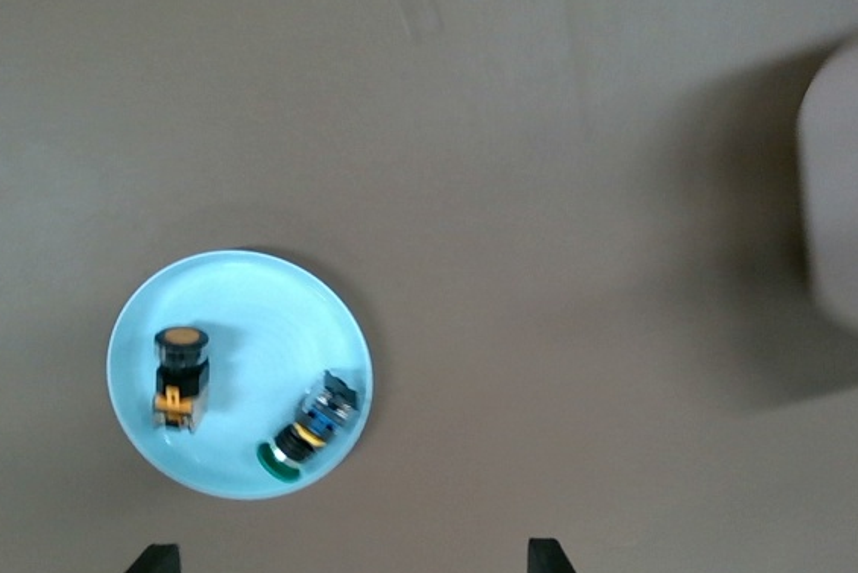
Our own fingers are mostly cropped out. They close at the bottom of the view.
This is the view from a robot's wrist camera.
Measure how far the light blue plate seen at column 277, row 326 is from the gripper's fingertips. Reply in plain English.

The light blue plate seen at column 277, row 326 is 0.279 meters away.

